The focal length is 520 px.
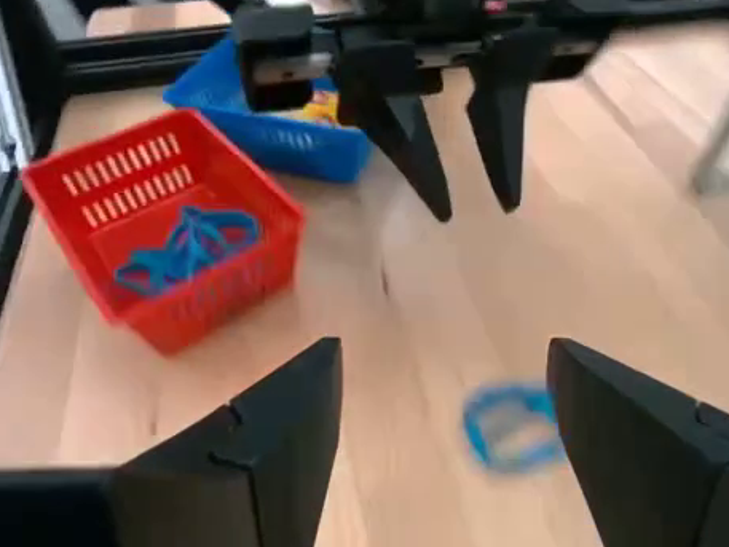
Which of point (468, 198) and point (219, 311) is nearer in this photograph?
point (219, 311)

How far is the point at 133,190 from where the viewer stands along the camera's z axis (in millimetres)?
363

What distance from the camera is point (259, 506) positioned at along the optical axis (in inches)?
2.48

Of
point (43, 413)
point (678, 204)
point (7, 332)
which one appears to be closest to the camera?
point (43, 413)

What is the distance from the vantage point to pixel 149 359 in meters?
0.298

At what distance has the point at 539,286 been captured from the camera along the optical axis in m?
0.320

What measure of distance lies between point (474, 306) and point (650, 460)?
245 millimetres

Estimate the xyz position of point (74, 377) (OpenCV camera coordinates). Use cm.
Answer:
(-15.8, 5.7, 29.4)

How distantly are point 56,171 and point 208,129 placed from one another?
3.70 inches

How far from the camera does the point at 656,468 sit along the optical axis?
0.066m

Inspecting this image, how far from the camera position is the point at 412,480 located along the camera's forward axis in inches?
9.66

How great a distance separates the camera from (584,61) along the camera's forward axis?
26.2 cm

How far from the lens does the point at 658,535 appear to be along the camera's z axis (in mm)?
66

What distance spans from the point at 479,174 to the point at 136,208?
25.0cm

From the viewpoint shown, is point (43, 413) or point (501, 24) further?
point (43, 413)

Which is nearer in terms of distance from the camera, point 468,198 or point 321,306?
point 321,306

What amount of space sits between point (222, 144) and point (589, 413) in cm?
29.8

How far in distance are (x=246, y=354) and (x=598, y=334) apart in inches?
8.03

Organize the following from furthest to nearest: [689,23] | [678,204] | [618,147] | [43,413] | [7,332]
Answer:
[689,23]
[618,147]
[678,204]
[7,332]
[43,413]

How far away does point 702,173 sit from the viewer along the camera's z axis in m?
0.364

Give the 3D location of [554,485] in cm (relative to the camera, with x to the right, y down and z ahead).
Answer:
(9.1, 10.1, 24.0)

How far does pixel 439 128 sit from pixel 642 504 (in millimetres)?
399

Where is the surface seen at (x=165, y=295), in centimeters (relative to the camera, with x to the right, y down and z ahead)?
(-9.7, 1.1, 26.0)
